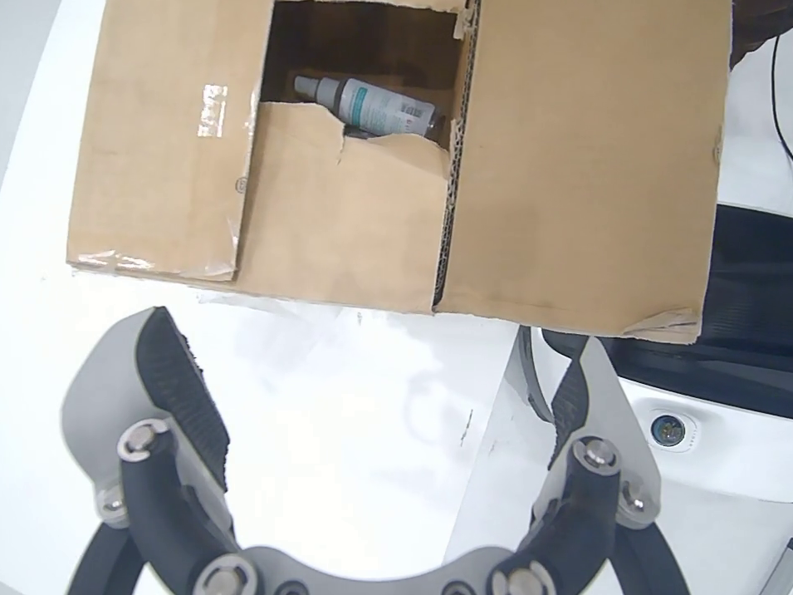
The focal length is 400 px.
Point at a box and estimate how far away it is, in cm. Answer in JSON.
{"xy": [578, 86], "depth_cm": 19.1}
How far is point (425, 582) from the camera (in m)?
0.061
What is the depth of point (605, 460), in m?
0.081
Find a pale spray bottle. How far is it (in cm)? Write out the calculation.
Pixel: (373, 109)
Edge pixels: (294, 83), (439, 131)
Apparent size = sqrt((439 - 294)**2 + (131 - 83)**2) = 153 px
Physical size ~ 14.5 cm
Depth = focal length * physical size / apparent size = 400 * 14.5 / 153 = 37.9 cm
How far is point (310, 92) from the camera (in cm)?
36.8
